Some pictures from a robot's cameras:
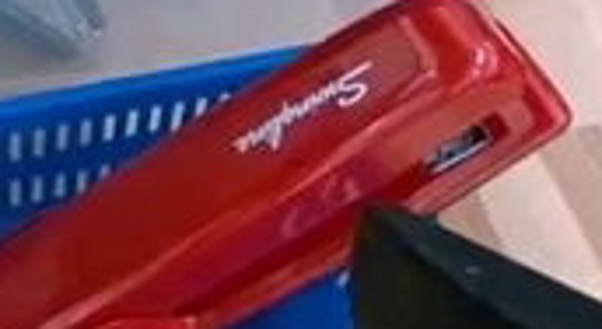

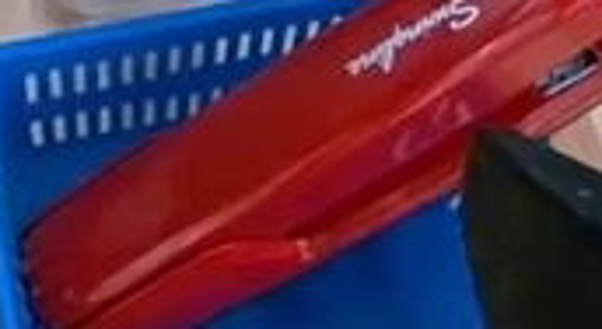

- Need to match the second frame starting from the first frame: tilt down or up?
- Down.
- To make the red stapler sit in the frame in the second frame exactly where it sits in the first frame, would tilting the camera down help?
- No.
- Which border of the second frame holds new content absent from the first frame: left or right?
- Left.
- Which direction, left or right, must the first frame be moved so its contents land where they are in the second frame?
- Right.
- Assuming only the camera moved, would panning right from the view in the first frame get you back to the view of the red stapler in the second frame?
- No.
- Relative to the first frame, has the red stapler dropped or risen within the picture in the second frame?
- Risen.
